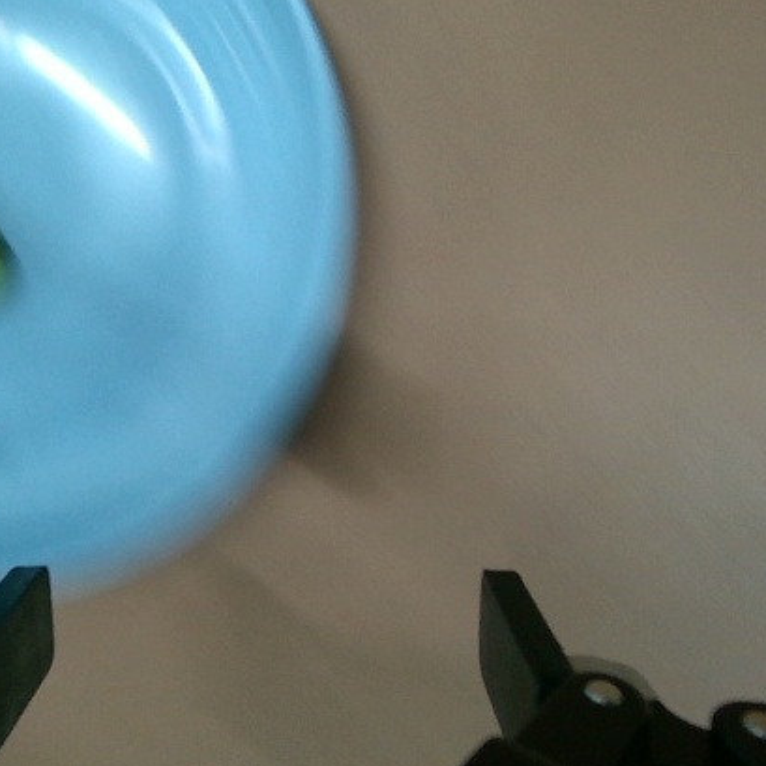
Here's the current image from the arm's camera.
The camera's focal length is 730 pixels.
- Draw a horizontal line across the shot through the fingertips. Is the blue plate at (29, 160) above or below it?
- above
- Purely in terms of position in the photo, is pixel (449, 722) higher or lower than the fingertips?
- lower
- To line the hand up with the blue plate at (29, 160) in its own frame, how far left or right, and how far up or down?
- left by 0.064 meters / up by 0.106 meters
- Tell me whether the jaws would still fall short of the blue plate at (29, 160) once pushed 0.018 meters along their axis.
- yes
